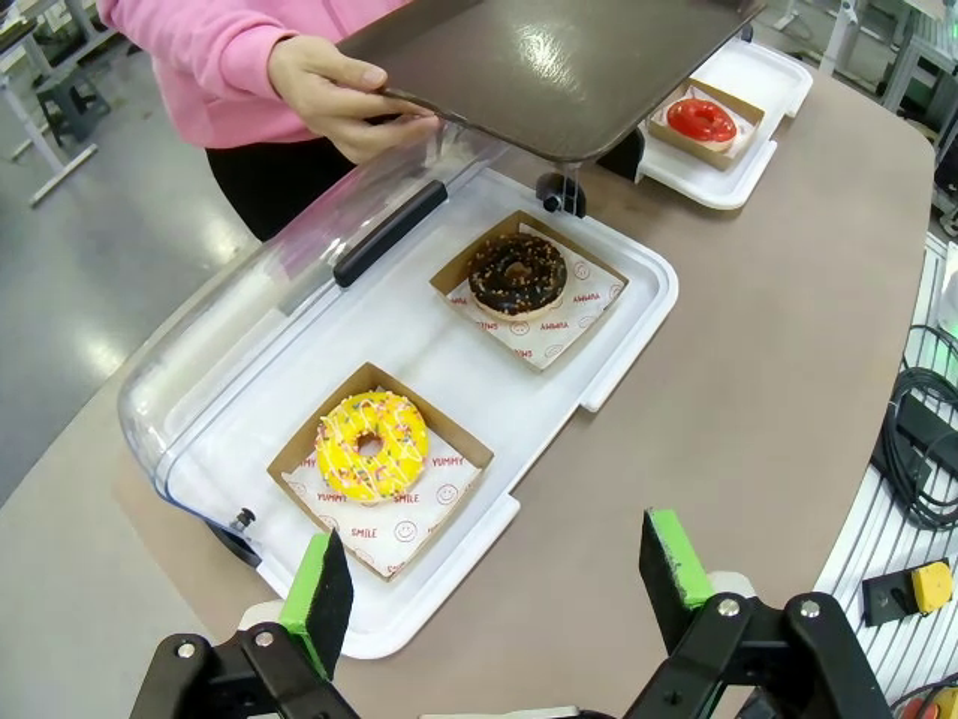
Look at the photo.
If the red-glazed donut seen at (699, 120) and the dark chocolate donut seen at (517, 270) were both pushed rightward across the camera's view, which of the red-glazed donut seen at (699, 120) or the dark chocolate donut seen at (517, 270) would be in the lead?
The red-glazed donut.
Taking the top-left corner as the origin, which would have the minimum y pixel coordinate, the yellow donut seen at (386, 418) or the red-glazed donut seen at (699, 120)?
The red-glazed donut.
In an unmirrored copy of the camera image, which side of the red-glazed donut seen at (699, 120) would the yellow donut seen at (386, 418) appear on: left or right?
Left.
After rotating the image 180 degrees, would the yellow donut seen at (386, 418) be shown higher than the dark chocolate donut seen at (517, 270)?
Yes.
